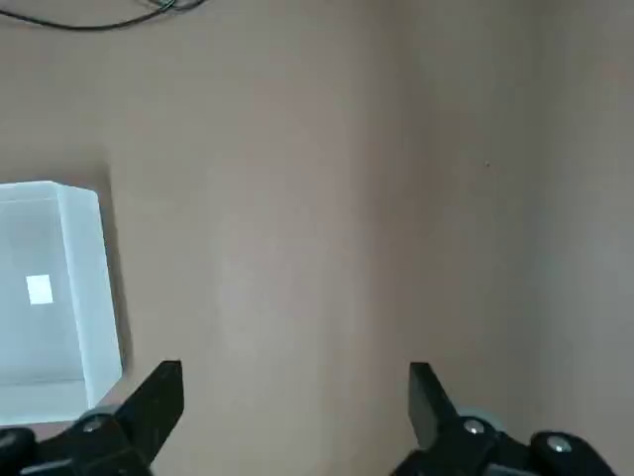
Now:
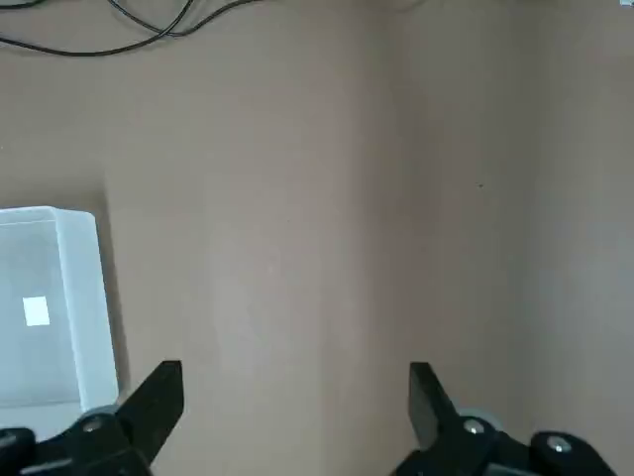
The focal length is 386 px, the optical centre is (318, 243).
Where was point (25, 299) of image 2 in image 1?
[28, 277]
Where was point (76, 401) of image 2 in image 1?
[81, 379]
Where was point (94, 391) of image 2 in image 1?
[98, 375]
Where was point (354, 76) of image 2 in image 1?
[362, 54]
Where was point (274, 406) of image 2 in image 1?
[278, 388]
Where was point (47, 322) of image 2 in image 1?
[50, 301]
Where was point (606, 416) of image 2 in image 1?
[611, 401]
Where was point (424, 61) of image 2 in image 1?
[434, 39]
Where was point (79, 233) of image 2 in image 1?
[82, 212]
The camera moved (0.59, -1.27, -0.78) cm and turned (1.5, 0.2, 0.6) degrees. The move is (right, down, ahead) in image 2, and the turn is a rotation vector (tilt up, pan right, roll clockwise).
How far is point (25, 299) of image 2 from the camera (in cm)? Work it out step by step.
Match in image 1: (28, 277)
Lens distortion: small
With the camera's turn undone = (28, 277) rotated by (-1.5, -0.2, -0.6) degrees = (26, 290)
Disparity in y = 290 - 299 = -9 px, too small to triangulate
Depth by eye ~ 60.0 cm
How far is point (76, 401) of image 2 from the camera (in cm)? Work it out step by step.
Match in image 1: (81, 379)
Lens distortion: small
With the camera's turn undone = (81, 379) rotated by (-1.5, -0.2, -0.6) degrees = (78, 393)
Disparity in y = 393 - 401 = -8 px, too small to triangulate
Depth by eye ~ 61.1 cm
